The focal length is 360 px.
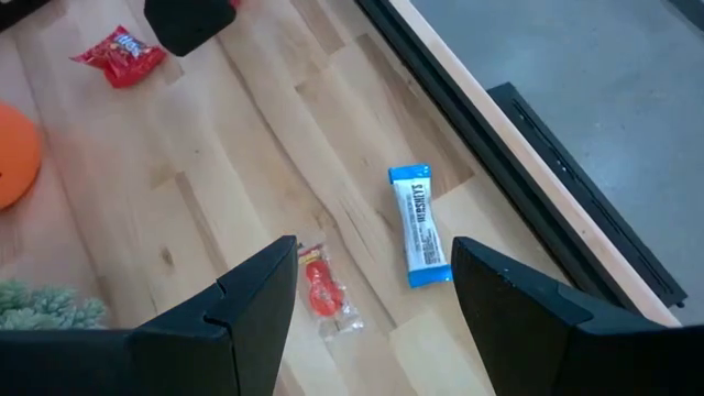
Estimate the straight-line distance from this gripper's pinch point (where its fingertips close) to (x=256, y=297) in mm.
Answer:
50

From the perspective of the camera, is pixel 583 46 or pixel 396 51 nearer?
pixel 396 51

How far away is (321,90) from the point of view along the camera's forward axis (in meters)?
0.34

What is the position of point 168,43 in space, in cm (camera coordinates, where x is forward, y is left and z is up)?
(26.5, 13.5, 11.3)

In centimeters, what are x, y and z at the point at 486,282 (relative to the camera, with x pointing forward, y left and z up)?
(8.7, -3.3, -2.1)

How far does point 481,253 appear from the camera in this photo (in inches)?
3.63

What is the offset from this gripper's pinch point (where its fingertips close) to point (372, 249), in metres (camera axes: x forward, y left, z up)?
(0.184, -0.008, -0.025)

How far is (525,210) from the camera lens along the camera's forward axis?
272mm

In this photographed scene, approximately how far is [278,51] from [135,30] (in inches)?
6.98

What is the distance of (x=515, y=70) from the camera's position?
1.18 m

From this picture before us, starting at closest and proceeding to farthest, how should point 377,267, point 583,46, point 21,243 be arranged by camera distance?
point 377,267 < point 21,243 < point 583,46

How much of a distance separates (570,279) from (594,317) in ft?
0.78

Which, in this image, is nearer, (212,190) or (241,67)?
(212,190)

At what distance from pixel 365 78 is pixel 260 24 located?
0.13 meters

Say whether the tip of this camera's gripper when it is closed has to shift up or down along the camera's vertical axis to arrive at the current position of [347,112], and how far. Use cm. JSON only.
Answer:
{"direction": "up", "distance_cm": 9.4}

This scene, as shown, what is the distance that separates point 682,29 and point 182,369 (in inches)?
63.99

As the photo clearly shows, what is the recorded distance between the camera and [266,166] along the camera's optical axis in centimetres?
32.7

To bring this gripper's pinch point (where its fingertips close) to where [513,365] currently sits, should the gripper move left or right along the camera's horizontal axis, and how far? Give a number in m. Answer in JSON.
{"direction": "right", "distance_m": 0.025}

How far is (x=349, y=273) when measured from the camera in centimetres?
29.2

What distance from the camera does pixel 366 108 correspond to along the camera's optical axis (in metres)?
0.32

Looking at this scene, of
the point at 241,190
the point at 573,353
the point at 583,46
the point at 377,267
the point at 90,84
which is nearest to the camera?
the point at 573,353

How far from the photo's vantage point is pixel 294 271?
0.316 ft

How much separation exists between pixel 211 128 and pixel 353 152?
0.14m

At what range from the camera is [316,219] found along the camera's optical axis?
12.10 inches

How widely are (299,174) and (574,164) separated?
0.52 meters

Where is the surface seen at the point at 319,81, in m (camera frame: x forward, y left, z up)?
(0.339, 0.029, 0.107)

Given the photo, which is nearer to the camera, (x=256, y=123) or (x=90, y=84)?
(x=256, y=123)
